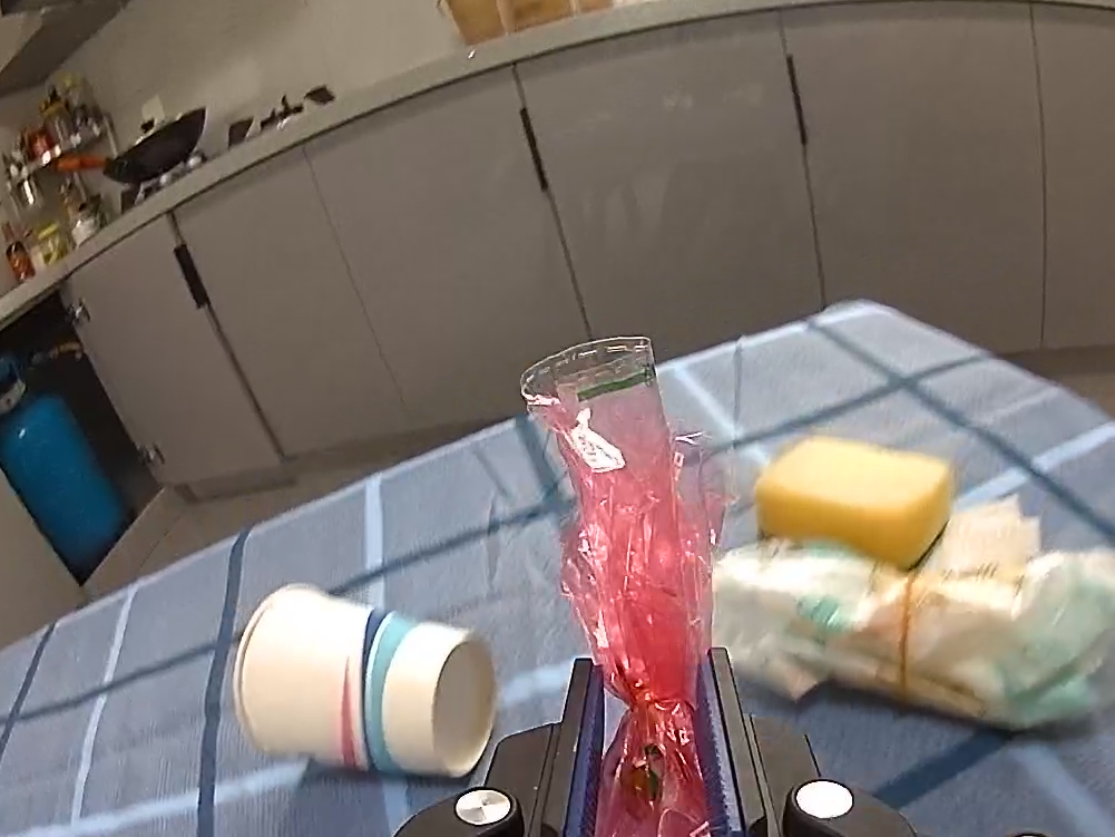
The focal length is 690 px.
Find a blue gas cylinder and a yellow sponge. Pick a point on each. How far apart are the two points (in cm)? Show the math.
Blue gas cylinder: pixel (58, 443), depth ≈ 127.0 cm
Yellow sponge: pixel (881, 503), depth ≈ 23.3 cm
Difference in the image plane ≈ 156.6 cm
Depth difference = 127.0 - 23.3 = 103.7 cm
Distance = √(difference in the image plane² + depth difference²) = √(156.6² + 103.7²) = 187.8 cm
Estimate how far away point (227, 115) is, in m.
1.458
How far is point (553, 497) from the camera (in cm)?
36.1
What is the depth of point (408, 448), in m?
1.438
